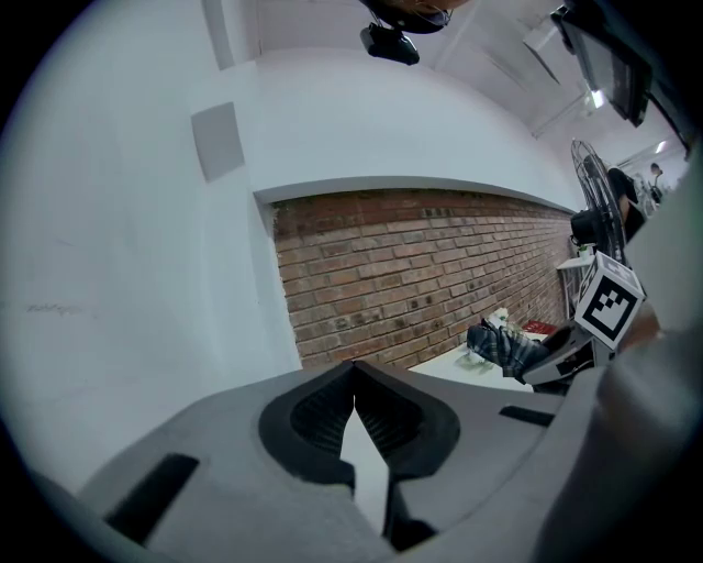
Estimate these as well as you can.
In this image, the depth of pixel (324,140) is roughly 0.54 m.
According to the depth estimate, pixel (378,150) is 0.58 m from the camera.
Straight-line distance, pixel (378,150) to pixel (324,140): 0.22 m.
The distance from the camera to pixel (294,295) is 0.62 m.
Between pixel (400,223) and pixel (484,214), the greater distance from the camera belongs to pixel (484,214).
